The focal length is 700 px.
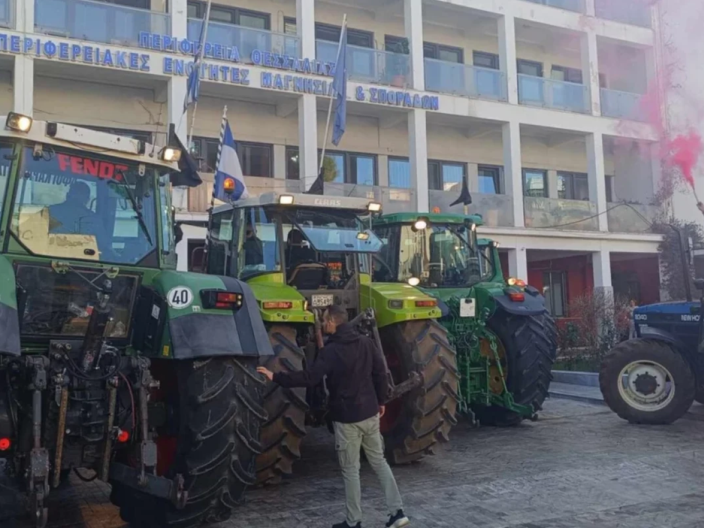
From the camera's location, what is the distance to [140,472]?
424cm

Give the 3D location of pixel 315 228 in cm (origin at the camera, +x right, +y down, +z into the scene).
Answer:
(-37, -36, 715)

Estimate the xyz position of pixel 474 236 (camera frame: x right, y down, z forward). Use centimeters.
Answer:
(163, -37, 942)

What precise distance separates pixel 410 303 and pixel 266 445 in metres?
1.99

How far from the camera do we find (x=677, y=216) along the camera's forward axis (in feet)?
76.3

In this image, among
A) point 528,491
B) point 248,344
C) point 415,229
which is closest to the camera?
point 248,344

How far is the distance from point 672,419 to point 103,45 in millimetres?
12833

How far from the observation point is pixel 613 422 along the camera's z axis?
9.20 metres

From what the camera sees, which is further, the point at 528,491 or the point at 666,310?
the point at 666,310

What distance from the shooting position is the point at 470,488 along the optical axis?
19.7 ft

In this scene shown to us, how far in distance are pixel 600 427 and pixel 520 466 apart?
8.24 ft

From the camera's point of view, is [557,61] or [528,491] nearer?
[528,491]

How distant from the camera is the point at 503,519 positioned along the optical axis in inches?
203

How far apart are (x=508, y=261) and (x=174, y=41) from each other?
10.8 meters

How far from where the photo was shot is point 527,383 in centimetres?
836

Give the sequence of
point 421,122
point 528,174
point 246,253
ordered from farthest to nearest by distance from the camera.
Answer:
point 528,174, point 421,122, point 246,253

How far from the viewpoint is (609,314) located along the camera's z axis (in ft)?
55.6

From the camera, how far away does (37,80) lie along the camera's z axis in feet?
50.9

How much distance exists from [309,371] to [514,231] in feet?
50.2

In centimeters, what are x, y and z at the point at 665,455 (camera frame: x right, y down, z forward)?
(314, 192, 709)

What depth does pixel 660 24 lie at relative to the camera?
901 inches

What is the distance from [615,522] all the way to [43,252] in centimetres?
435

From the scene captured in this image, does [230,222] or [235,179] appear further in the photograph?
[235,179]
